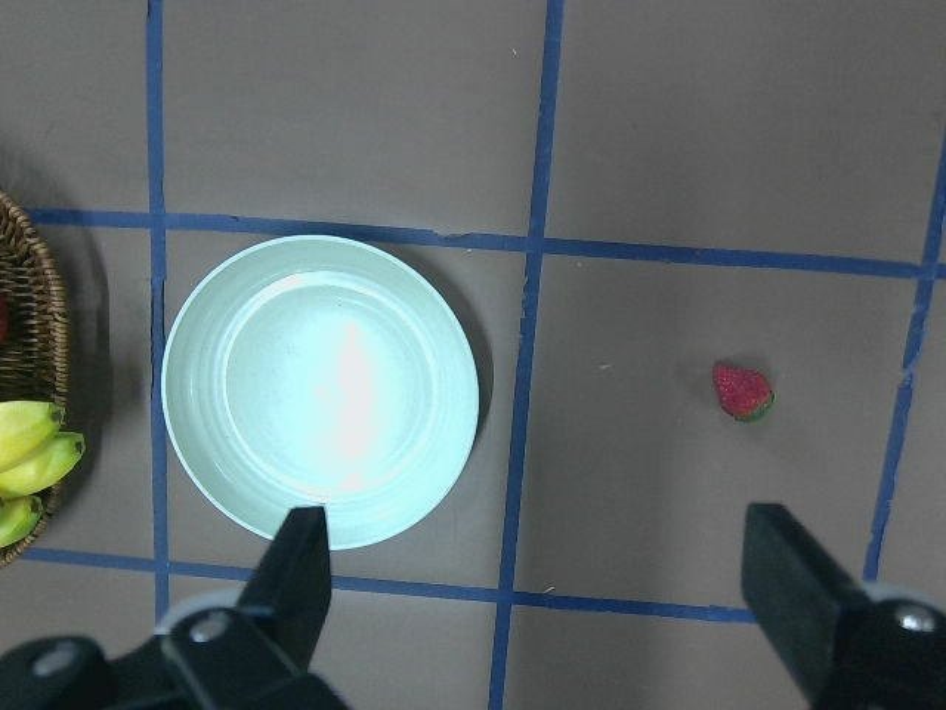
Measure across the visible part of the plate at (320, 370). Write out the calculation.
Real size ≈ 19.5 cm
Opposite edges: (162, 363), (476, 417)
Size in the image = √((476 - 162)² + (417 - 363)²) = 319 px
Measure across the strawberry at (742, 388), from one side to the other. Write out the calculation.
Real size ≈ 3.0 cm
Opposite edges: (736, 418), (747, 369)
Size in the image = √((747 - 736)² + (418 - 369)²) = 50 px
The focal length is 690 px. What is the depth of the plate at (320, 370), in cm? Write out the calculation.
Distance = focal length × real size / size in the image = 690 × 19.5 / 319 = 42.2 cm
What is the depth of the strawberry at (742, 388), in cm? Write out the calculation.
Distance = focal length × real size / size in the image = 690 × 3.0 / 50 = 41.4 cm
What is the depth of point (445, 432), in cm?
43.4
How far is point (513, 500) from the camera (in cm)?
45.6
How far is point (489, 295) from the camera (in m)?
0.431
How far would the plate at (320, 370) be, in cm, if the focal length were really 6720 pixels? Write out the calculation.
Distance = focal length × real size / size in the image = 6720 × 19.5 / 319 = 410.8 cm
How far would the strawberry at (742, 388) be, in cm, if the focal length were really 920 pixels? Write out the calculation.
Distance = focal length × real size / size in the image = 920 × 3.0 / 50 = 55.2 cm
